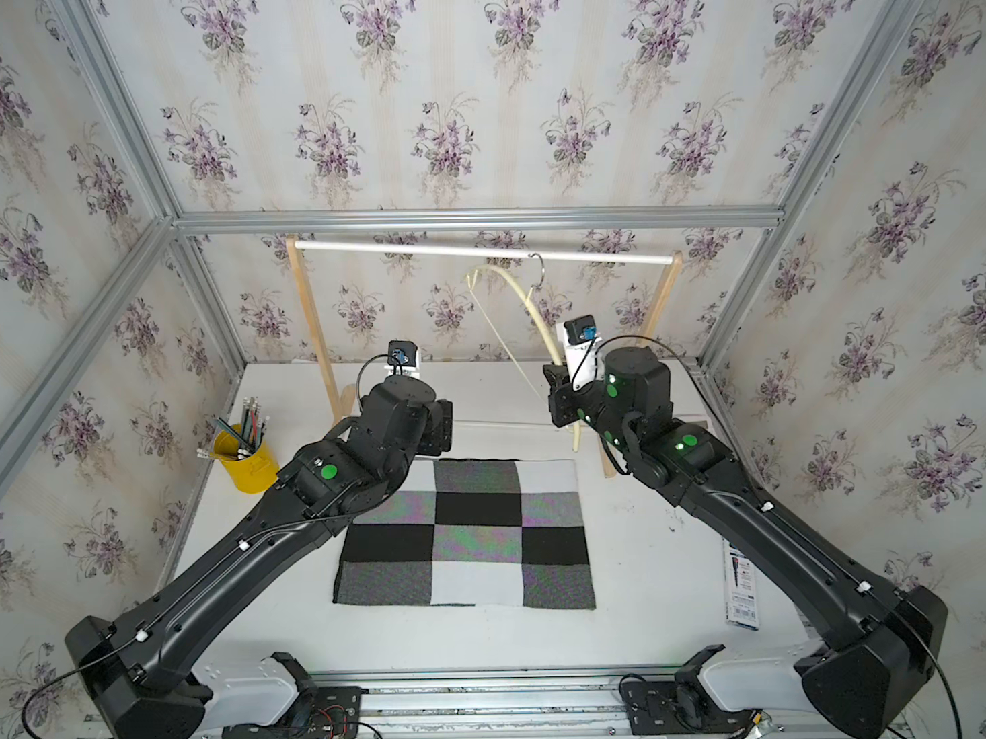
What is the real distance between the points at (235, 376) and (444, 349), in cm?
54.3
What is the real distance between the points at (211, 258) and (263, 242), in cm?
13.1
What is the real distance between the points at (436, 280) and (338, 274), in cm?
21.9
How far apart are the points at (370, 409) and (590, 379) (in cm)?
30.0
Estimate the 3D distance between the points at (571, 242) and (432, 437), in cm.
63.5
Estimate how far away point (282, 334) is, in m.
1.217
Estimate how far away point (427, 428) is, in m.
0.618
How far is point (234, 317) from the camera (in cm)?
117.3
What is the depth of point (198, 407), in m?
1.106
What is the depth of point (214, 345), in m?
1.174
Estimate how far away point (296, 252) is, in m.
0.773
